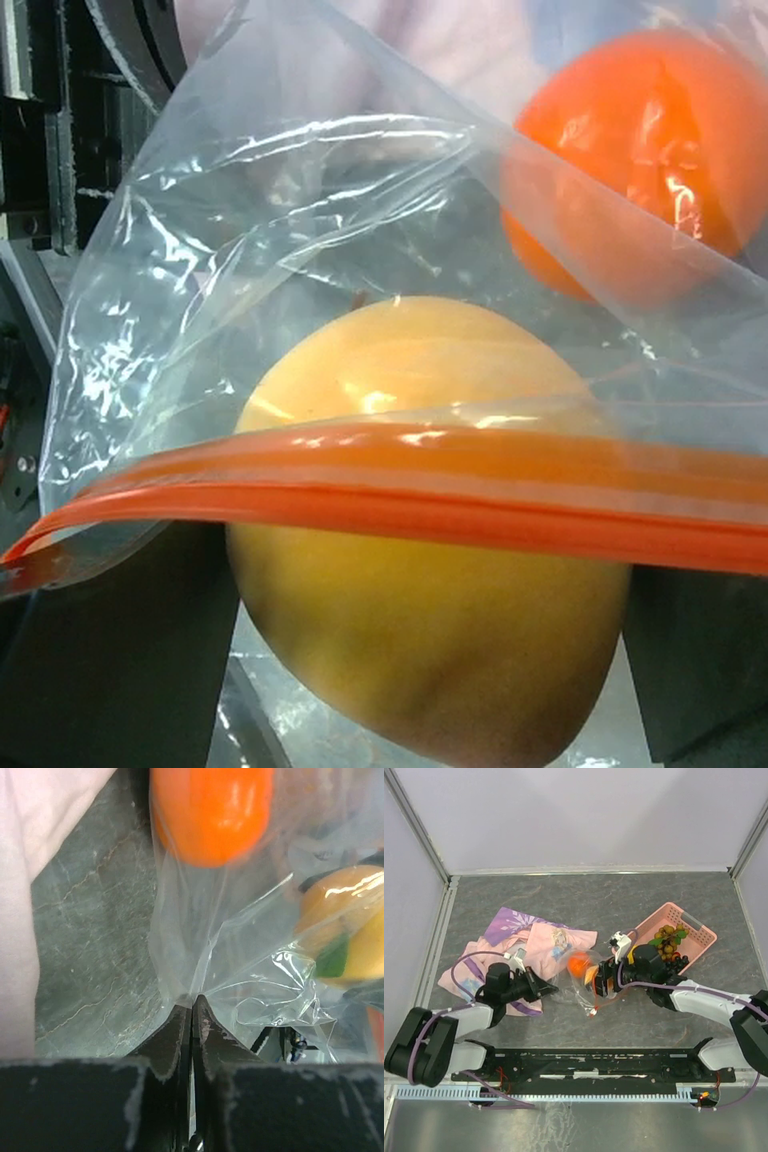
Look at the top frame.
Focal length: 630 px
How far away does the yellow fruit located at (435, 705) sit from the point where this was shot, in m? 0.101
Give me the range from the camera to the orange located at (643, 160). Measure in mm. 181
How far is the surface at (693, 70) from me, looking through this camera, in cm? 18.1
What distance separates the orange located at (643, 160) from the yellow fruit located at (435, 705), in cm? 16.0
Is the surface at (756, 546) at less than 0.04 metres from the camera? No
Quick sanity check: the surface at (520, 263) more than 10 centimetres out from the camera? Yes
